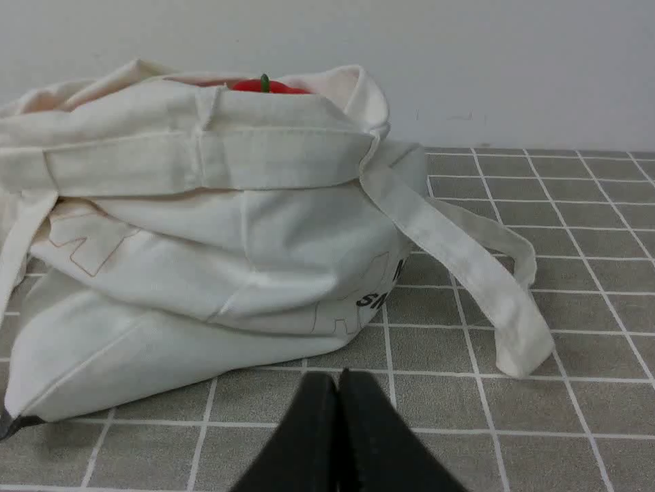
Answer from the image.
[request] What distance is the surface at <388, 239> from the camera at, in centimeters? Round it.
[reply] Approx. 32 centimeters
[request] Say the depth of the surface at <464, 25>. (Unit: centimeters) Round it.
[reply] Approx. 53 centimeters
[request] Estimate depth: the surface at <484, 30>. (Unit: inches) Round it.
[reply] Approx. 21 inches
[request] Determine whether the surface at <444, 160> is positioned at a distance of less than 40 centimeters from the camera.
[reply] No
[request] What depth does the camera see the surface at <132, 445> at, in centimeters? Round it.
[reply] Approx. 31 centimeters
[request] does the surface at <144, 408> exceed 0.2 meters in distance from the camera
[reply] Yes
